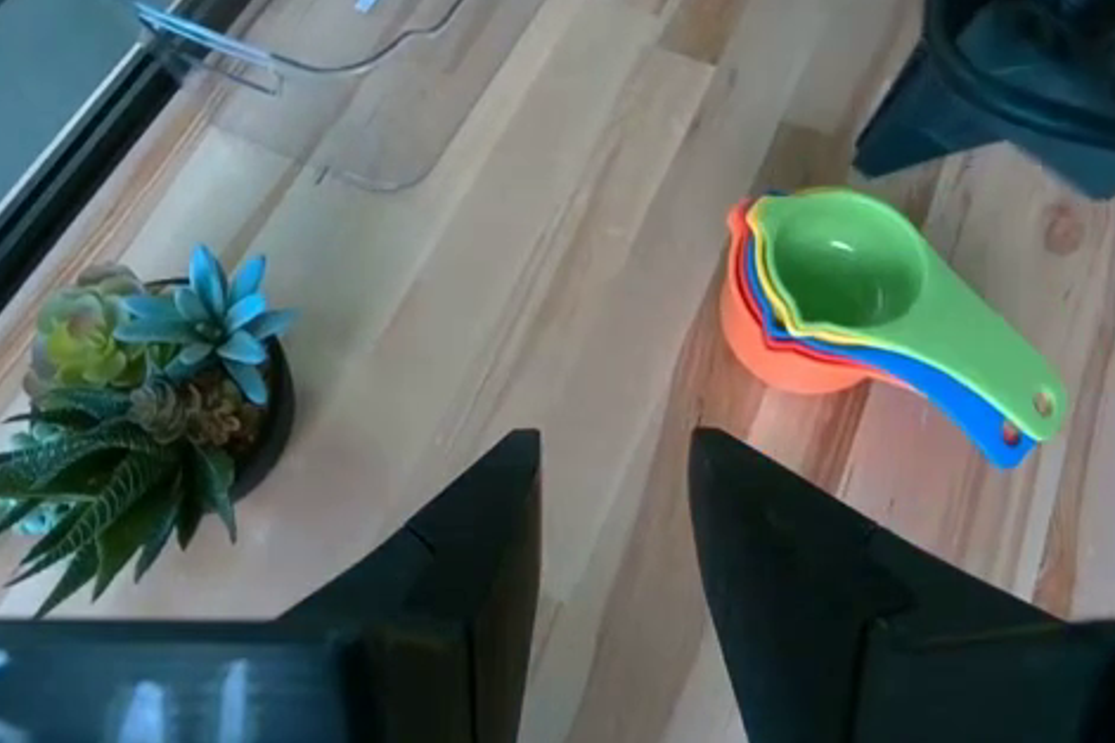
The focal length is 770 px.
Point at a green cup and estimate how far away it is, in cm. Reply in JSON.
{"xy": [851, 268], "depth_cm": 33.1}
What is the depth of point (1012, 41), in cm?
19.3
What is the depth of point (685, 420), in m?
0.355
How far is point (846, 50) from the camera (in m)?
0.438
